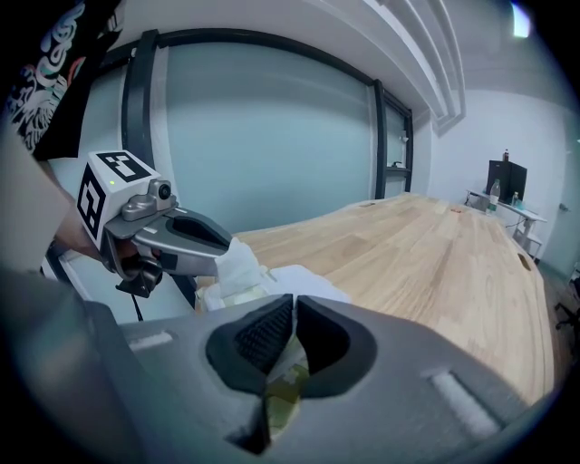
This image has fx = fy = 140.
In this picture, how far from the camera is pixel 393,252? Tell me briefly. About 26.4 cm from the camera.
which is deeper pixel 328,201 or pixel 182,284
Tell me briefly. Pixel 328,201 is farther.
Of pixel 261,227 and pixel 336,205, which has the smaller depth? Tell me briefly. Pixel 261,227.
camera to pixel 350,120 distance pls
Tell me briefly. Estimated at 88.7 cm.
How far from pixel 393,252 is pixel 261,115? Tell me briefly. My estimate is 85.4 cm.
